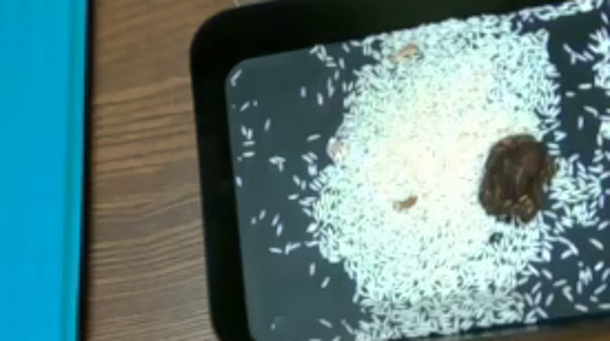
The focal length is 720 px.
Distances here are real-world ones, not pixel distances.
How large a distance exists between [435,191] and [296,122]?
0.276 feet

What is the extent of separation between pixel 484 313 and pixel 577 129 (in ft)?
0.35

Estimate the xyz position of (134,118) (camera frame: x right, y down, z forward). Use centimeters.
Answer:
(-10.1, -3.1, 41.6)

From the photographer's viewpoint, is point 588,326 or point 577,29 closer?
point 588,326

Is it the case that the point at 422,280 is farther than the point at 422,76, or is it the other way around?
the point at 422,76

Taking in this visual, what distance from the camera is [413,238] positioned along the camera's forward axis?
37.2 cm

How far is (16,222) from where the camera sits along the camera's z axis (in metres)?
0.40

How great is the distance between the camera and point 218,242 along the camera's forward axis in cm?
36.4

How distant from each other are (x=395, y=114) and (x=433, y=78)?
29 millimetres

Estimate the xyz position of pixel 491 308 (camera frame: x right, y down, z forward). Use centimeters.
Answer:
(8.9, 6.7, 35.9)

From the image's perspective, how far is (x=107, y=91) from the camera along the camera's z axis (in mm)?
423

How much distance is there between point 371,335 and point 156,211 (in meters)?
0.13

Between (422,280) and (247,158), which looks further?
(247,158)

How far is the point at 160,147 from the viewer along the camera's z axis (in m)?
0.41

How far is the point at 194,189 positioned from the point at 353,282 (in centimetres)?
10.2

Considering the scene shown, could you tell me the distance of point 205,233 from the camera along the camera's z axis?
0.35 metres

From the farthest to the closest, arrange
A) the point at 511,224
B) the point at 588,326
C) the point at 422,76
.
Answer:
the point at 422,76 > the point at 511,224 > the point at 588,326

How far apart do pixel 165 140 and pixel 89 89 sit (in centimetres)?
6.1

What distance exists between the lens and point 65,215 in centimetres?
39.8

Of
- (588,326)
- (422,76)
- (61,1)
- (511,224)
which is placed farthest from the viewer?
(61,1)

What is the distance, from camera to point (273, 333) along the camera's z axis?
366 millimetres

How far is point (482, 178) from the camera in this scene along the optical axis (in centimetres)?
37.6

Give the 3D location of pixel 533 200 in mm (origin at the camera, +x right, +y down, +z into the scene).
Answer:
(110, 15, 363)
